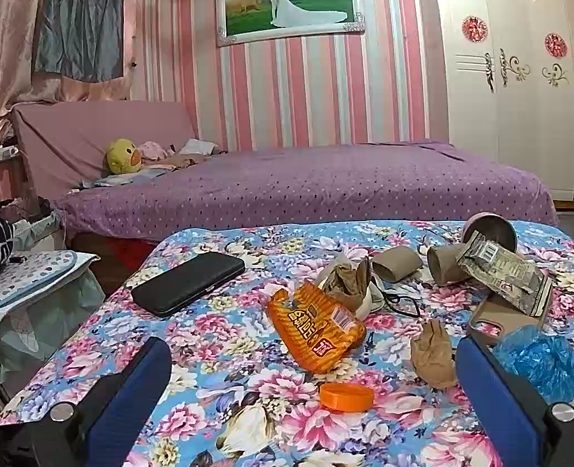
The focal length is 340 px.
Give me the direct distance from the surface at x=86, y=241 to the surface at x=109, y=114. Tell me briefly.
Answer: Looks like 3.4 feet.
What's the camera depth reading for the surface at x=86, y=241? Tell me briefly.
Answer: I'd estimate 4.4 feet.
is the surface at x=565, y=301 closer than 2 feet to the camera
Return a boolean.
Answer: true
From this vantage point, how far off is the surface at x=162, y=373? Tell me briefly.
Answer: Depth: 0.3 feet.
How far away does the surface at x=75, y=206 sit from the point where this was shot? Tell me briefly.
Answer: About 4.3 feet.
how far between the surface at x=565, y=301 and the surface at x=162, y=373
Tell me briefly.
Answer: Around 1.4 feet, point to point.
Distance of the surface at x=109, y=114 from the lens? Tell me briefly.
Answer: It's 6.4 feet away.
